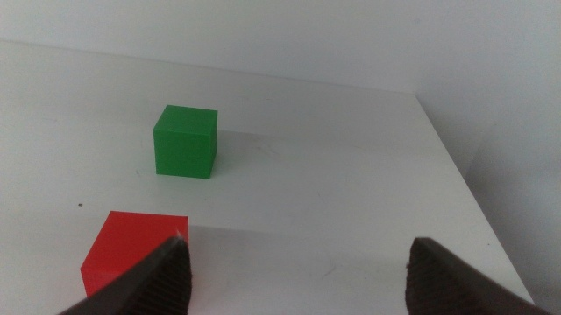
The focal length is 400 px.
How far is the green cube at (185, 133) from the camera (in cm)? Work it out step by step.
Real size ≈ 6.6 cm
Opposite edges: (181, 175), (188, 108)
Size in the image = sqrt((188 - 181)^2 + (175 - 108)^2) = 67 px
Depth = focal length * real size / size in the image = 400 * 6.6 / 67 = 39.4 cm
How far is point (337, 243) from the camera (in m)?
0.327
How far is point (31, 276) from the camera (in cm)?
26.5
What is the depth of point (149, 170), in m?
0.383
